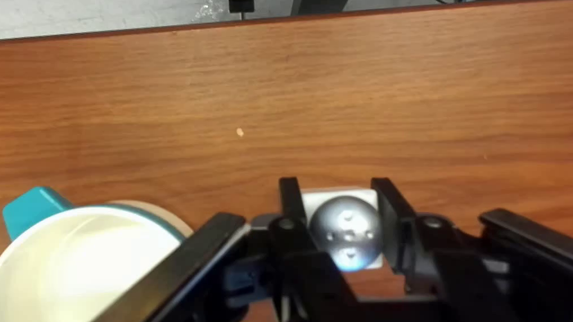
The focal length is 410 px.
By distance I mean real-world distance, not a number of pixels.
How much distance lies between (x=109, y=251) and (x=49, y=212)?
6.1 centimetres

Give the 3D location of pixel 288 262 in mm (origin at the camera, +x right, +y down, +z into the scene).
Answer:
(0, 25, 103)

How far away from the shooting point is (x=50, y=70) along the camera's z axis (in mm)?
275

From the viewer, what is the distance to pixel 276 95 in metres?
0.284

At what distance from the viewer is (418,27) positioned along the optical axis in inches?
11.41

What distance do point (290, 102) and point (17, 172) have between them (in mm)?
194

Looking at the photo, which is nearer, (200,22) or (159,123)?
(159,123)

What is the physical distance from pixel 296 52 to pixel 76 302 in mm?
224

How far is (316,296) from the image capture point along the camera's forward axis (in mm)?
89

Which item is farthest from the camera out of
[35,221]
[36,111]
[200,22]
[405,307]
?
[200,22]

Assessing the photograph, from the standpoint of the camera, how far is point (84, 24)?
98.5cm

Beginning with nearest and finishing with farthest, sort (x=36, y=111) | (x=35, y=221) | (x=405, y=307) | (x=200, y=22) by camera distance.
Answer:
(x=405, y=307)
(x=35, y=221)
(x=36, y=111)
(x=200, y=22)

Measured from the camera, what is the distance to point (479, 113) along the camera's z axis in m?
0.293

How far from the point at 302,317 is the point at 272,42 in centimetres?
22.4

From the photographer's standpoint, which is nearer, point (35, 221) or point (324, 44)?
point (35, 221)

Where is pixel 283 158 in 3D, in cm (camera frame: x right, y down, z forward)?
(-0.2, -0.2, 28.5)

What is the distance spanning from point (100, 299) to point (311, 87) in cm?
20.2

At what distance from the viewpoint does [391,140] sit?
11.40 inches

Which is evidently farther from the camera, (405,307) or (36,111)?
(36,111)

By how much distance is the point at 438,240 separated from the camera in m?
0.119

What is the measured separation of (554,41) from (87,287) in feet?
1.181

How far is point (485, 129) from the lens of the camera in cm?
29.3

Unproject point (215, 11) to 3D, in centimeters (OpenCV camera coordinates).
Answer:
(-17.5, -36.8, 101.1)
